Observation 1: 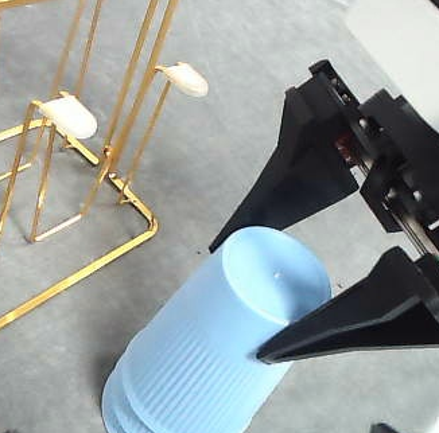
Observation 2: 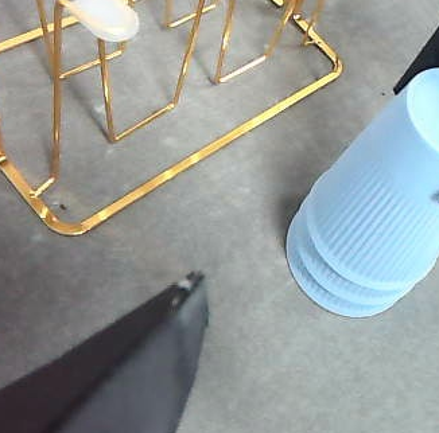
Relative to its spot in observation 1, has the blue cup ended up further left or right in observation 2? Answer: Right.
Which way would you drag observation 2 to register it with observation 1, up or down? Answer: Down.
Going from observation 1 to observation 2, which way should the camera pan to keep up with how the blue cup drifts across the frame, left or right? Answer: Right.
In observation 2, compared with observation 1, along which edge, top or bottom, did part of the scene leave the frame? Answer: Top.
